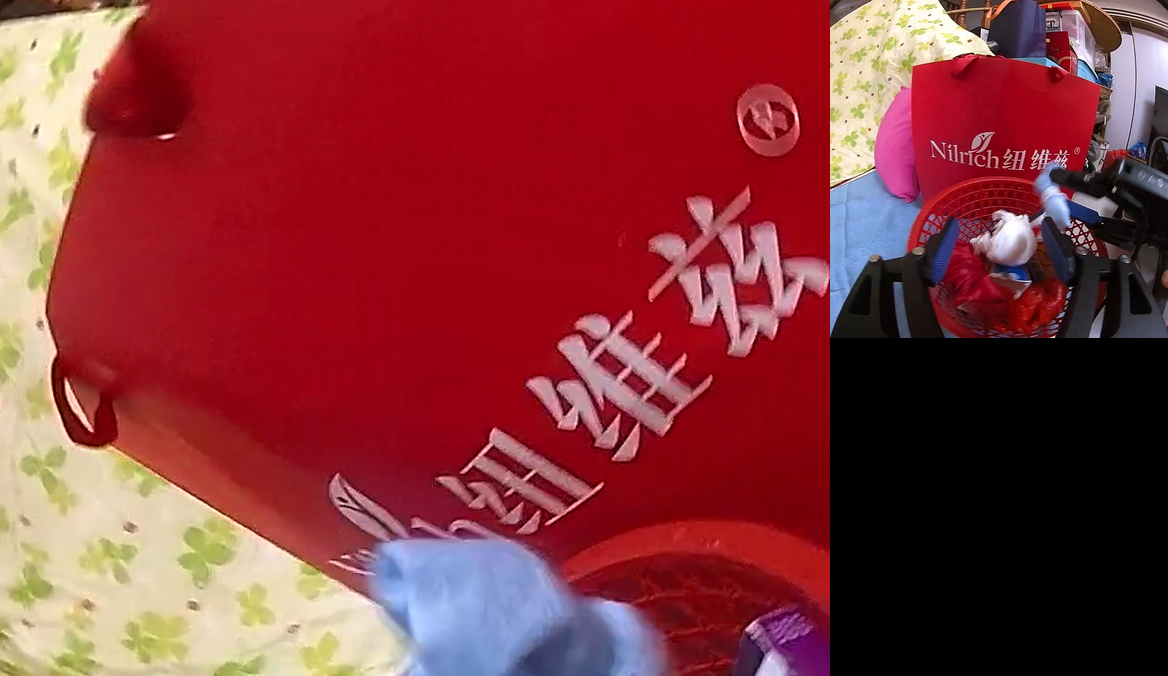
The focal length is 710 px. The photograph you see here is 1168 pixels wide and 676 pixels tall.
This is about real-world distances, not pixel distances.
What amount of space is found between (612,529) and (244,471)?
0.130m

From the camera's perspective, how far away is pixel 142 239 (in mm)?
183

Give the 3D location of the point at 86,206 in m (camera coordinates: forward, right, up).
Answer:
(0.180, -0.089, 0.041)

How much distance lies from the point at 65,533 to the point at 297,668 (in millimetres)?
524

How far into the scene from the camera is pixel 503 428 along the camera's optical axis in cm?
19.1

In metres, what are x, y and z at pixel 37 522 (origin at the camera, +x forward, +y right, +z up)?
(1.165, -0.715, -0.295)

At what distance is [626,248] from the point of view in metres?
0.158

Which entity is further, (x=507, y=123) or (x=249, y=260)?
(x=249, y=260)

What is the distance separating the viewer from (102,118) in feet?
0.527

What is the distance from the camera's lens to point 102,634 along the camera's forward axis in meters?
1.127

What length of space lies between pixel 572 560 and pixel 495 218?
0.363ft

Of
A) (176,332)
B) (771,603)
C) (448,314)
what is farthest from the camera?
(176,332)

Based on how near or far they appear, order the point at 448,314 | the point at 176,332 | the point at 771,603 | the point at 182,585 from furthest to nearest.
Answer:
the point at 182,585
the point at 176,332
the point at 448,314
the point at 771,603

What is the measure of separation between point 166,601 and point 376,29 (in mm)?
1180

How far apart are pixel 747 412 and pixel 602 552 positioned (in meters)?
0.061

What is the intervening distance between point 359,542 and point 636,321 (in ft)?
0.489

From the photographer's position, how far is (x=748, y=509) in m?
0.182

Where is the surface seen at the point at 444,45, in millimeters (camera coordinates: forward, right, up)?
(145, 5, 64)

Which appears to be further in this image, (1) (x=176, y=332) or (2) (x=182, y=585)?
(2) (x=182, y=585)

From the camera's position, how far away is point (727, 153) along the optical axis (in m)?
0.141

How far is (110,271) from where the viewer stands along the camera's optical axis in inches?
7.51

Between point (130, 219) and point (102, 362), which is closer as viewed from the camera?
point (130, 219)

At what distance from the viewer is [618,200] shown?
0.501 feet
